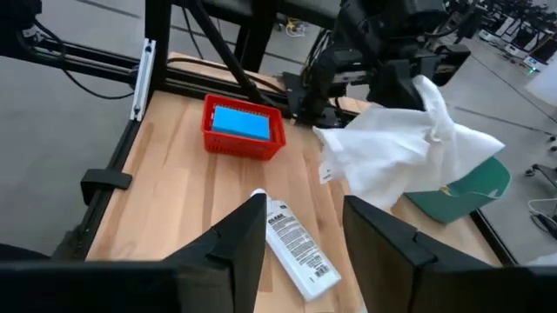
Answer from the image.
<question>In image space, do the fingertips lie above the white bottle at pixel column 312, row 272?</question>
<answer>yes</answer>
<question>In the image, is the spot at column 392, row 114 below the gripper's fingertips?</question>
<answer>no</answer>
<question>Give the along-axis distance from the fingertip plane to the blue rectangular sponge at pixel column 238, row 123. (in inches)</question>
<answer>roughly 16.1 in</answer>
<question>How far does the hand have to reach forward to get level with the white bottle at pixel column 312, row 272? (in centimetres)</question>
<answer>roughly 20.5 cm</answer>
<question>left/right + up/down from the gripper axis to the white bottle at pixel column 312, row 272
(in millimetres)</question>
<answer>right: 34 mm, down: 221 mm</answer>
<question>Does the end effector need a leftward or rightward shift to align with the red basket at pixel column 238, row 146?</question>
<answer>left</answer>
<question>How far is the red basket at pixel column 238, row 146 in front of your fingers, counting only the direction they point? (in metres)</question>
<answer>roughly 0.391 m</answer>
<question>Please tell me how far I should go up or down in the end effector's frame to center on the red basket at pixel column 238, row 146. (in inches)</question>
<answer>down: 4.1 in</answer>
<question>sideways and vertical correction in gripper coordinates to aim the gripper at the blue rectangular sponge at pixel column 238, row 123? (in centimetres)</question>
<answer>left: 8.3 cm, down: 6.5 cm</answer>
